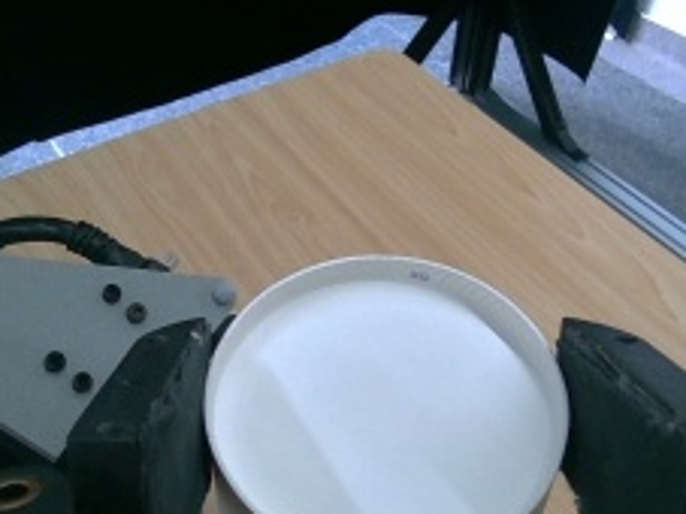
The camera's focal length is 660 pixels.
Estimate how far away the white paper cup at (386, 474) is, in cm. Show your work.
Physical size ≈ 4.2 cm
Edges: (222, 474), (554, 474)
Size in the image = 554 − 222 = 332 px
Depth = focal length × physical size ÷ size in the image = 660 × 4.2 ÷ 332 = 8.3 cm
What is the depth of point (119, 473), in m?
0.068
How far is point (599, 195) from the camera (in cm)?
139.2
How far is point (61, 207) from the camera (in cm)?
49.0
